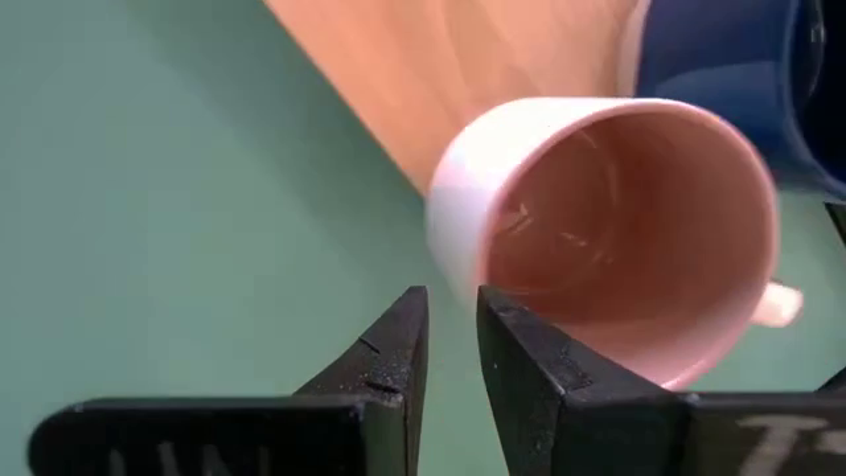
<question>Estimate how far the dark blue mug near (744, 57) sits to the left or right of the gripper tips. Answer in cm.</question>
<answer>right: 10 centimetres</answer>
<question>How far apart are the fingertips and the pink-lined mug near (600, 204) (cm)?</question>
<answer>12 centimetres</answer>
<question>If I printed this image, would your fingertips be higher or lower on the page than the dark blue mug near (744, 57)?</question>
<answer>lower</answer>
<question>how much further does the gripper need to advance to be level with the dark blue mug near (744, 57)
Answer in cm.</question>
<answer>6 centimetres</answer>
